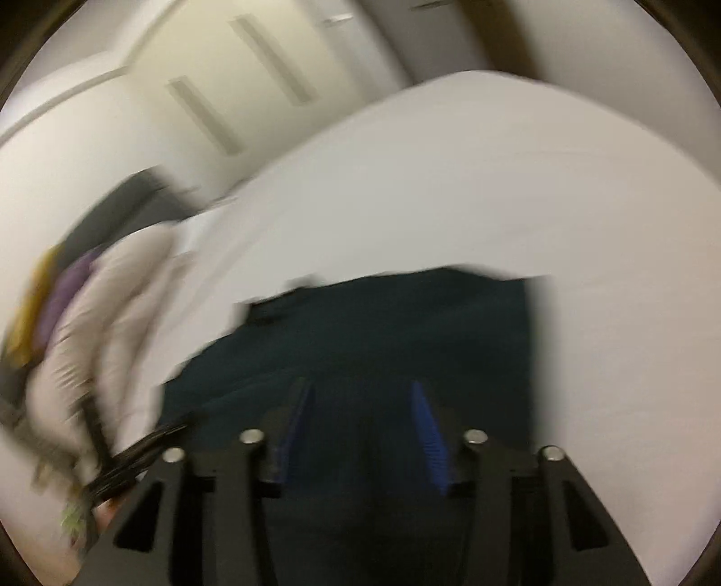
Query: Let me know whether the surface at column 251, row 241 is farther from the camera than 54 in.
Result: no
Query: Please report the distance between the lens and the surface at column 439, row 203.
Result: approx. 11.4 in
Query: Which is closer: the surface at column 536, row 214, the surface at column 292, row 243?
Result: the surface at column 536, row 214
Query: delta depth the surface at column 155, row 333 vs the surface at column 533, row 145?
Result: approx. 18.2 in
